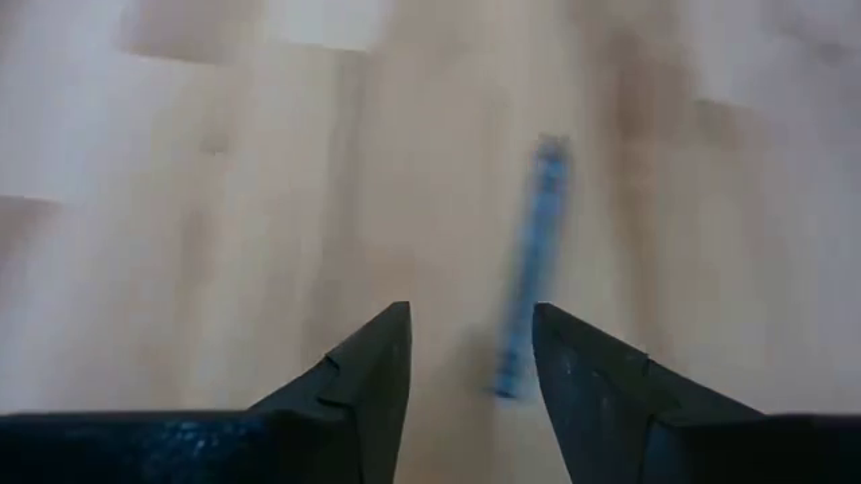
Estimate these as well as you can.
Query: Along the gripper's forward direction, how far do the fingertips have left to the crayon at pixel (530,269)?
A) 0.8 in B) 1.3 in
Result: B)
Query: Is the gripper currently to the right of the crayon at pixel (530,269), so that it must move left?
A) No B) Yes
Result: A)
